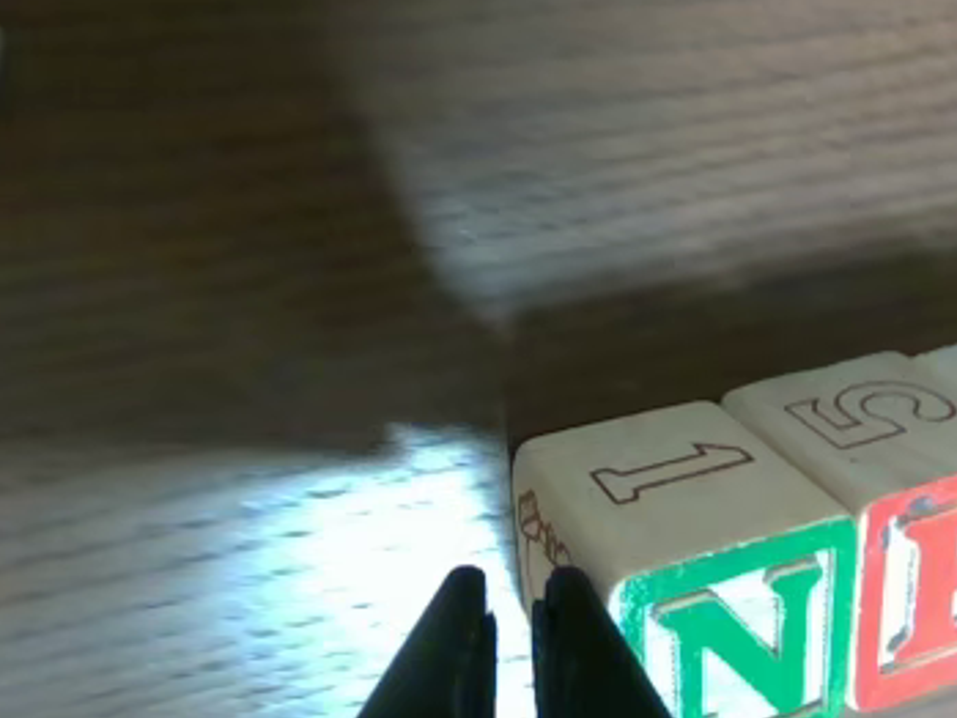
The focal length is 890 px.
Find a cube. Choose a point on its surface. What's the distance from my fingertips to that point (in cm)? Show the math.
Where the fingertips would meet: pixel (495, 617), depth ~ 9.5 cm
Cube: pixel (659, 502), depth ~ 9.7 cm
Ahead = object depth - fingertip depth = 9.7 - 9.5 = 0.2 cm
Right of the fingertips ~ 1.8 cm
Down from the fingertips ~ -1.2 cm
Straight-line distance = sqrt(ahead**2 + right**2 + down**2) = sqrt(0.2**2 + 1.8**2 + (-1.2)**2) = 2.2 cm
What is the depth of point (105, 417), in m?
0.10
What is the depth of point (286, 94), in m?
0.09
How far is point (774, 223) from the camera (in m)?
0.12
